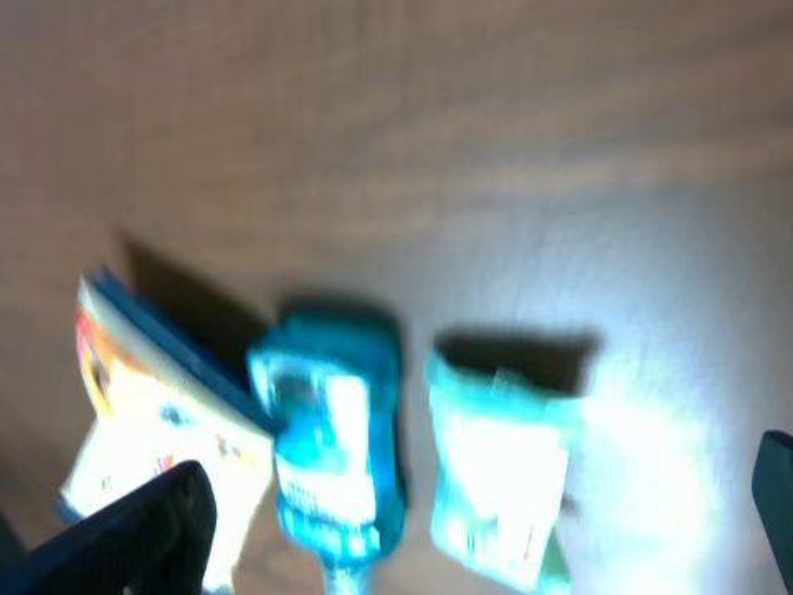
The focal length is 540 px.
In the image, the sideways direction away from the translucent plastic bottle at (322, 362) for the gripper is right.
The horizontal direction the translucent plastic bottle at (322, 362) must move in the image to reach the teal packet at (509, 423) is right.
